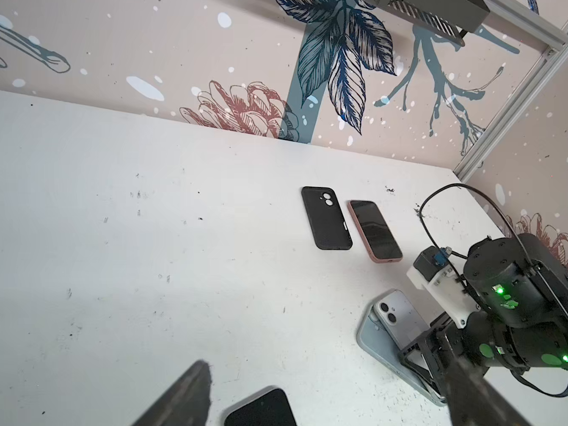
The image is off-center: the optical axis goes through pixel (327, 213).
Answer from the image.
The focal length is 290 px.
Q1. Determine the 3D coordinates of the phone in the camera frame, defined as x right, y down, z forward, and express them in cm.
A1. (12.8, 16.6, 47.4)

